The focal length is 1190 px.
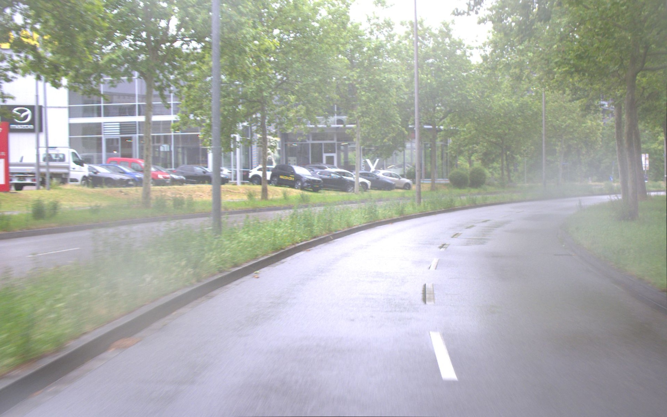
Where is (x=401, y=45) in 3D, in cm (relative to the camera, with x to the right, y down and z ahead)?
(438, -983, 7437)

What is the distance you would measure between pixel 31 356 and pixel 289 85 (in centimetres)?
5241

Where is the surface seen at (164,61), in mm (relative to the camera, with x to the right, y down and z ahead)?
(-6526, -5574, 46679)

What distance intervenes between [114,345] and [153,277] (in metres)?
3.78

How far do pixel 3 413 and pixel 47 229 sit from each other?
25.5 metres

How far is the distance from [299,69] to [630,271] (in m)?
45.8

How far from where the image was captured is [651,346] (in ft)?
39.5

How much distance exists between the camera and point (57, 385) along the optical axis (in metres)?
8.96

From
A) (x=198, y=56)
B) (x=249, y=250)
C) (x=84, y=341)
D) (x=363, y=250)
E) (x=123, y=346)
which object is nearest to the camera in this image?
(x=84, y=341)

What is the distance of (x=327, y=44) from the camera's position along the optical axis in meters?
60.0

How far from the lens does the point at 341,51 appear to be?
206 feet

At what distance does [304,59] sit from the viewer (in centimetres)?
5791

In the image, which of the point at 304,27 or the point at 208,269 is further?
the point at 304,27

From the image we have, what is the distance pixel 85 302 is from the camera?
1159cm

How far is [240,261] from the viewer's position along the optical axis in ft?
62.6

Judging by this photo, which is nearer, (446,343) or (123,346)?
(123,346)

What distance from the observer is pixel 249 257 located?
769 inches

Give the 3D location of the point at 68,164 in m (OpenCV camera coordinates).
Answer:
(-14.19, -2.14, 64.31)

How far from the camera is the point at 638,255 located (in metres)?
22.0

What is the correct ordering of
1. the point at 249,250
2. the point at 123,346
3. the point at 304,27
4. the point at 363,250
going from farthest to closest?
the point at 304,27 > the point at 363,250 > the point at 249,250 > the point at 123,346

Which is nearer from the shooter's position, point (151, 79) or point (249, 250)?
point (249, 250)

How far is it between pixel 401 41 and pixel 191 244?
195 ft

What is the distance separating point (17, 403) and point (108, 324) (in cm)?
326
